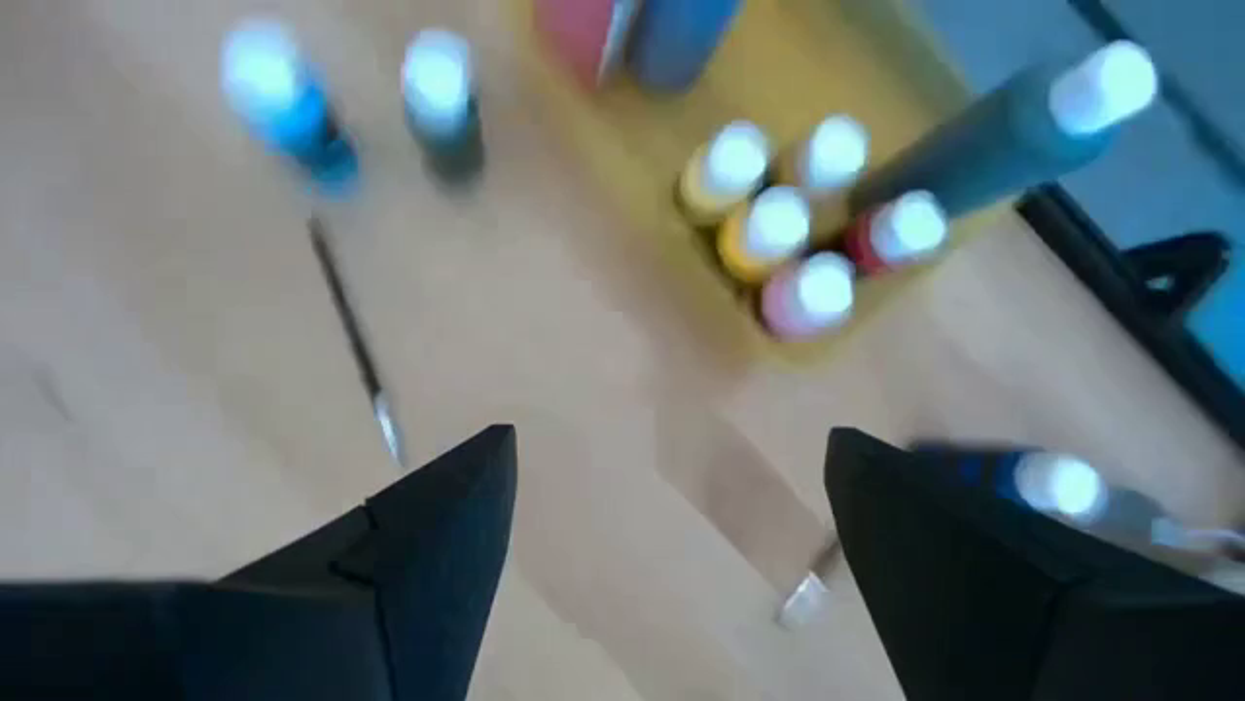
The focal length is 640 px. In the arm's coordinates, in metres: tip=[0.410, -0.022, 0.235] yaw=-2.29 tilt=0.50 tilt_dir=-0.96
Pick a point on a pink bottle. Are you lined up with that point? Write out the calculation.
Pink bottle: at (806, 293)
Spot straight below the gripper: (580, 435)
Error right in the image ≈ 0.091 m
Error up in the image ≈ 0.063 m
Image right, in the arm's axes = (cos(yaw), sin(yaw)) = (cos(-2.29), sin(-2.29)) = (-0.659, -0.752)
Image up, in the arm's axes = (-sin(yaw), cos(yaw)) = (0.752, -0.659)
Move = error right * image right + error up * image up = 0.091 * (-0.659, -0.752) + 0.063 * (0.752, -0.659) = (-0.013, -0.110) m
New position = tip + move = (0.410, -0.022) + (-0.013, -0.110) = (0.397, -0.132) m
Length of the move = sqrt((-0.013)^2 + (-0.110)^2) = 0.111 m
Lined up (within 0.02 m)? 0.111 >= 0.02, so no
